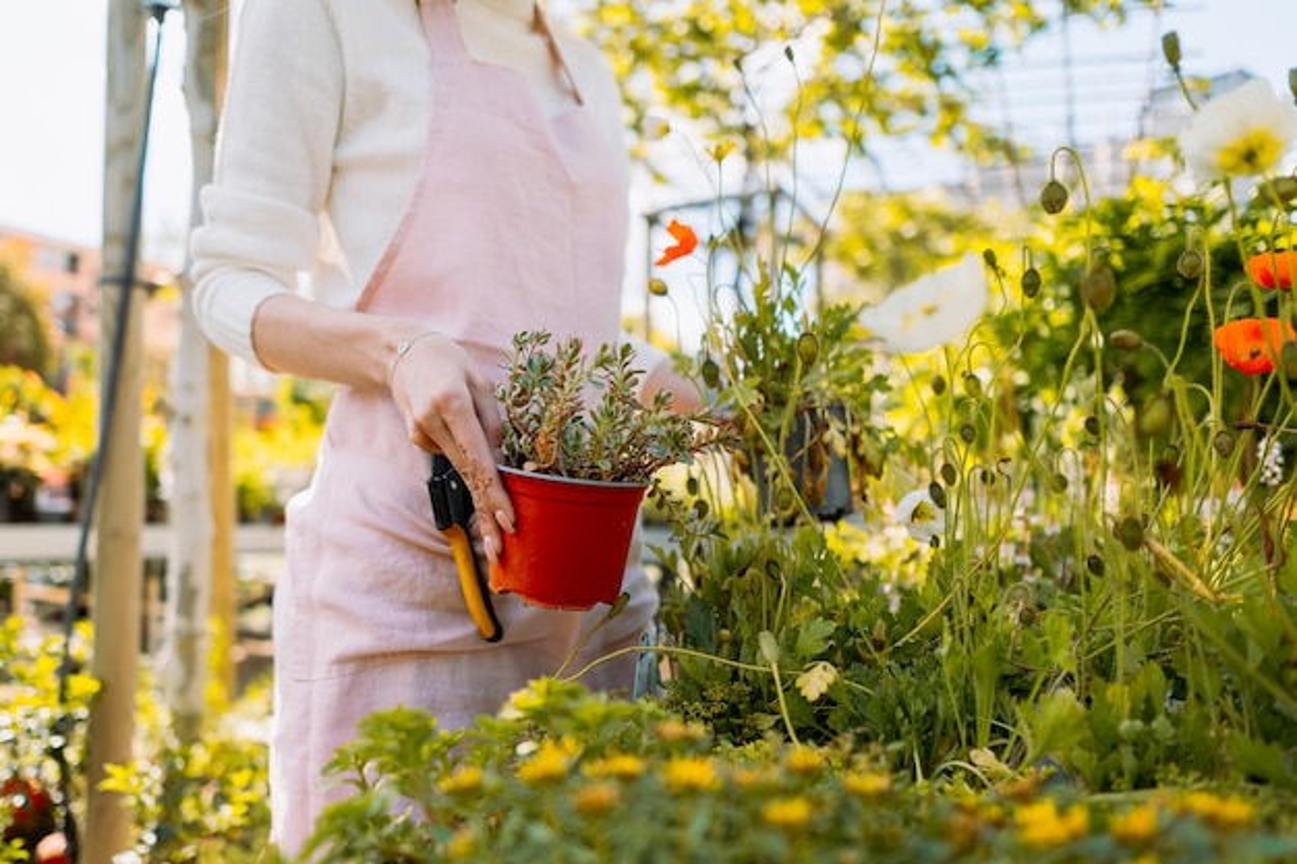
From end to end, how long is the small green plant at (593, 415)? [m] About 0.17 m.
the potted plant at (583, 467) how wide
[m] About 0.17 m.
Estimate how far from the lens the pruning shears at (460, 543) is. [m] About 1.46 m.
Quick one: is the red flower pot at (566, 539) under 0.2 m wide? Yes.
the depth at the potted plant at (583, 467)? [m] About 1.32 m.
